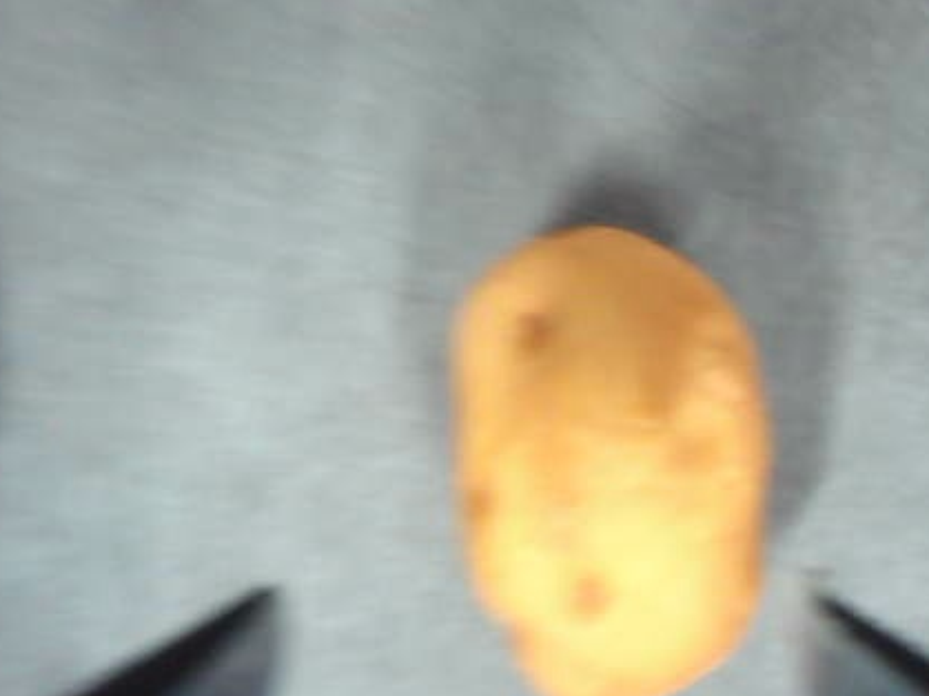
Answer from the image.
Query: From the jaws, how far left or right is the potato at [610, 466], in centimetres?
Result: Right 1.0 centimetres.
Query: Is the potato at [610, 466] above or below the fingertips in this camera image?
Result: Above.
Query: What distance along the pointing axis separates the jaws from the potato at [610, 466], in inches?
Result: 1.5 inches.
